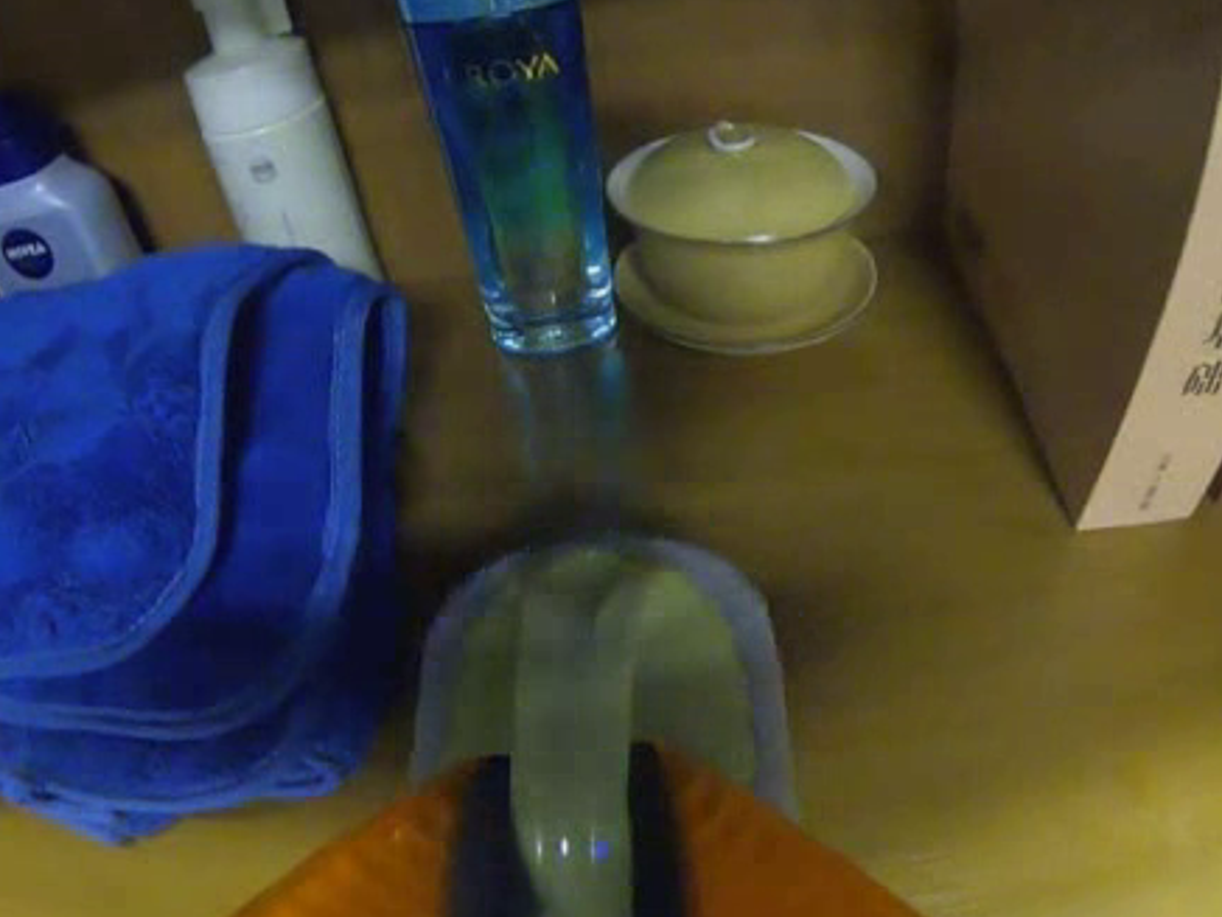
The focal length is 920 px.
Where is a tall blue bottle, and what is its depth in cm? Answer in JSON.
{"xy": [503, 113], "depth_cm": 25.2}
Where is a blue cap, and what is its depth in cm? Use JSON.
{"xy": [4, 141], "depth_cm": 28.6}
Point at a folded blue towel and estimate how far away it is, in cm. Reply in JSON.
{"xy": [110, 528], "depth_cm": 18.8}
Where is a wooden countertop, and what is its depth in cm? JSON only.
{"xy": [1119, 708], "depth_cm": 18.5}
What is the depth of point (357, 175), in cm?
33.5
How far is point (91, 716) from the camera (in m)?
0.176
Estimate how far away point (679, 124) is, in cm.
31.8
